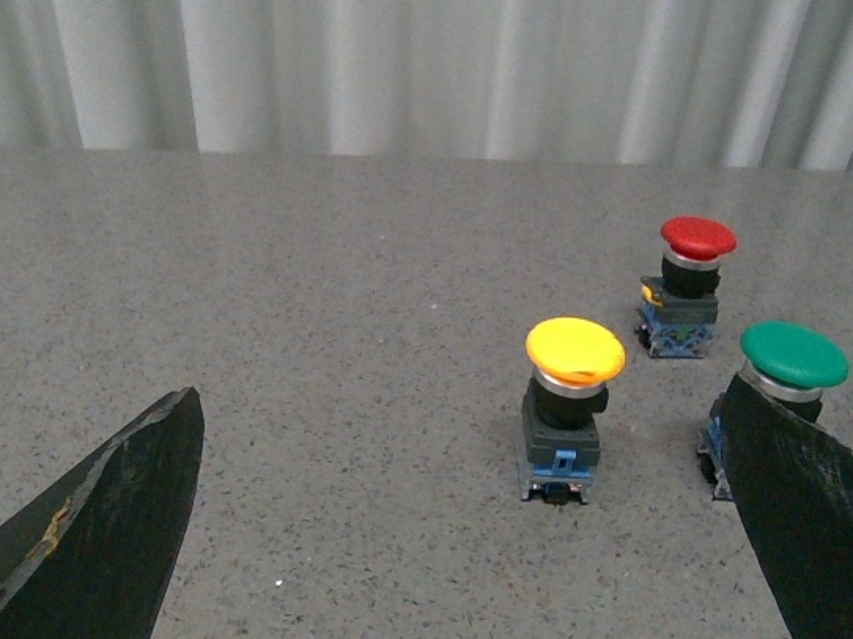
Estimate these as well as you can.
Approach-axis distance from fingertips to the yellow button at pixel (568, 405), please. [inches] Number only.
4.4

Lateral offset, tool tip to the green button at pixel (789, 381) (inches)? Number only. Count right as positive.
5.6

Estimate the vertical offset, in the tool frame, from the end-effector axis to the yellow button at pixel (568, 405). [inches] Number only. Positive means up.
-4.0

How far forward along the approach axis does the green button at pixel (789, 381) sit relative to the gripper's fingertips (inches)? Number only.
4.2

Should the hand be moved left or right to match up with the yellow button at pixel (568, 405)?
right

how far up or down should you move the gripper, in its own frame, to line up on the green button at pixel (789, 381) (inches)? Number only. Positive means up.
-3.4

